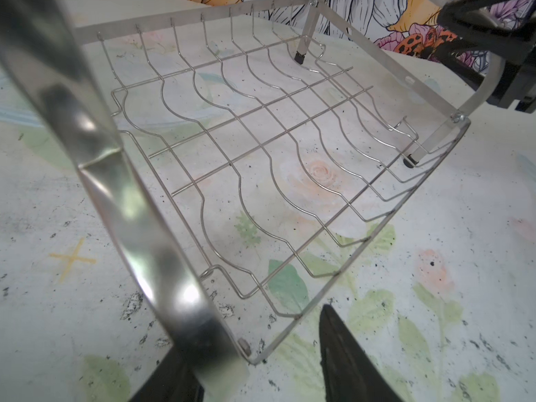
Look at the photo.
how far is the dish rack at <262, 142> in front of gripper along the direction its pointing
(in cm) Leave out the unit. 20.9
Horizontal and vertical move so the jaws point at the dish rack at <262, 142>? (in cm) left: 0.2, up: 1.0
